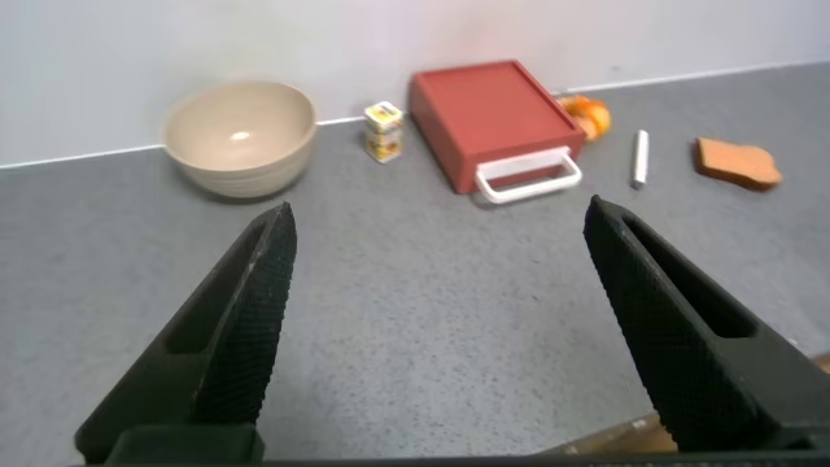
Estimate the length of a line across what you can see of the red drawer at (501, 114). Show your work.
True size ≈ 21.5 cm
Edges: (425, 139), (554, 97)
Size in pixels = √((554 - 425)² + (139 - 97)²) = 136 px
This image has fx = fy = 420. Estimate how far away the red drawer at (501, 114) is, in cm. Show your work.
Distance from the camera = focal length × true size / size in pixels = 420 × 21.5 / 136 = 66.4 cm
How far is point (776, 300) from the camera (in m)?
0.53
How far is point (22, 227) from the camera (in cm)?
53.6
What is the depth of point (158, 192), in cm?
58.9
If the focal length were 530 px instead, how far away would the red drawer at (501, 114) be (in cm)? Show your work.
Distance from the camera = focal length × true size / size in pixels = 530 × 21.5 / 136 = 83.8 cm
